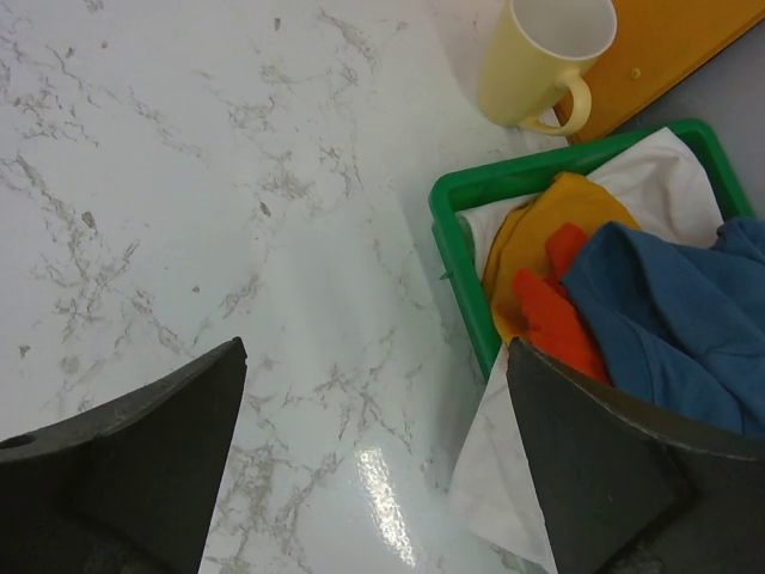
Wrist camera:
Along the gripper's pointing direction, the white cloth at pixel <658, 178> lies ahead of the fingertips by 215 millimeters.
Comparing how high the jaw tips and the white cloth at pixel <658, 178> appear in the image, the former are lower.
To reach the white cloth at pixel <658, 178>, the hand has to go right.
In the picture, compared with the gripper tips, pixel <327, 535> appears lower.
